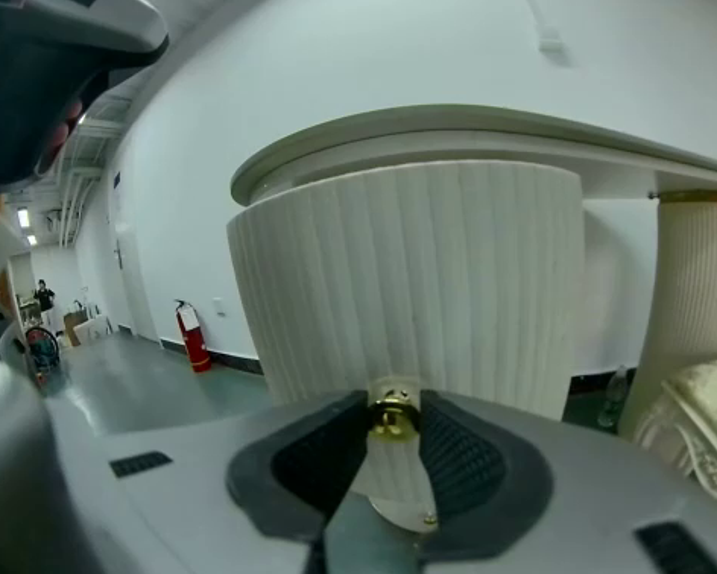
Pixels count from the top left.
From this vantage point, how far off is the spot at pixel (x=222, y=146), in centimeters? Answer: Roughly 100.1 cm from the viewpoint.
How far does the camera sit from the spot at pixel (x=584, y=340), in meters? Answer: The spot at pixel (x=584, y=340) sits about 0.568 m away.
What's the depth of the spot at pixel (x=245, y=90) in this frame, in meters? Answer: The depth is 0.877 m.
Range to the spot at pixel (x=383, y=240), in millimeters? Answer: It's about 106 mm away.
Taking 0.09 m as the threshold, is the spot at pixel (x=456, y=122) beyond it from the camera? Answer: yes
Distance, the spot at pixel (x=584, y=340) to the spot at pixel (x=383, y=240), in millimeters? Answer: Close to 924 mm.
